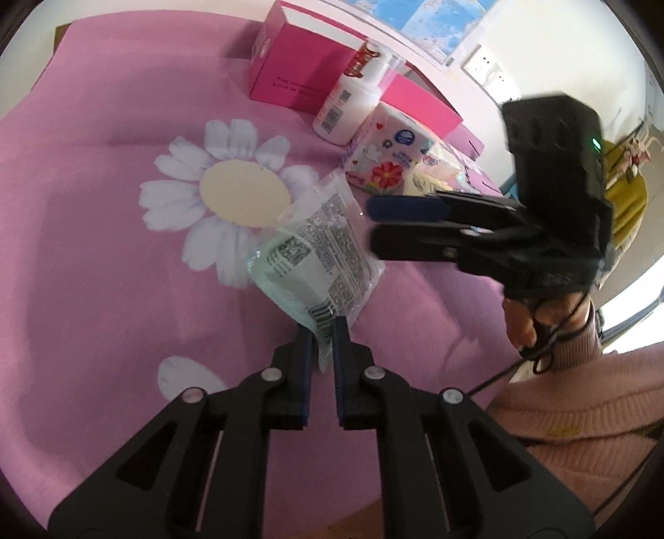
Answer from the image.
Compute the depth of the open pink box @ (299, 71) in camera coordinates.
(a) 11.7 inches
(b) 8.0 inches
b
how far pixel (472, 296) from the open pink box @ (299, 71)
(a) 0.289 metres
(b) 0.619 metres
a
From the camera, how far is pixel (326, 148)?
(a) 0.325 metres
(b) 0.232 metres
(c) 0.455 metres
b
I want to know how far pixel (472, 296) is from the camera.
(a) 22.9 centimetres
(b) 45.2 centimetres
a
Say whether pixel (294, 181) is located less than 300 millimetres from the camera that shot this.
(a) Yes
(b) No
a
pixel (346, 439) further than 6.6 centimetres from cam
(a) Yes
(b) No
a
